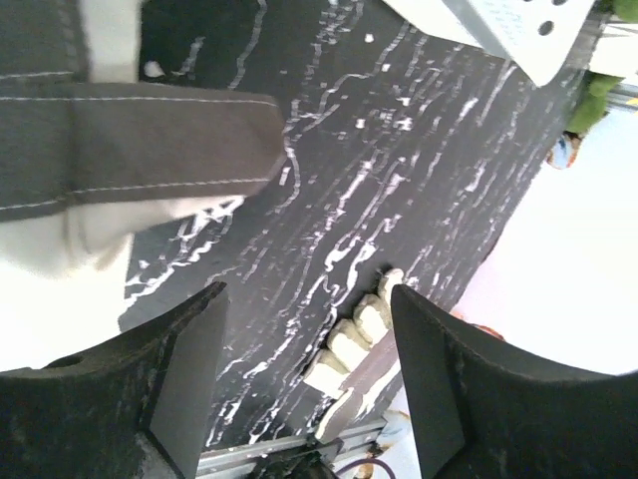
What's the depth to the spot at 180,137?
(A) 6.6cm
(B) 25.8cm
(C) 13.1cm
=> (C)
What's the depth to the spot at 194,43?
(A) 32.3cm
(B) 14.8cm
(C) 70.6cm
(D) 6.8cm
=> (B)
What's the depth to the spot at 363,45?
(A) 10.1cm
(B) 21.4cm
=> (B)
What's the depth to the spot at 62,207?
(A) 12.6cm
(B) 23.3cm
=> (A)
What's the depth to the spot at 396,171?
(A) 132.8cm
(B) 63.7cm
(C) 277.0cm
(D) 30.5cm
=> (D)
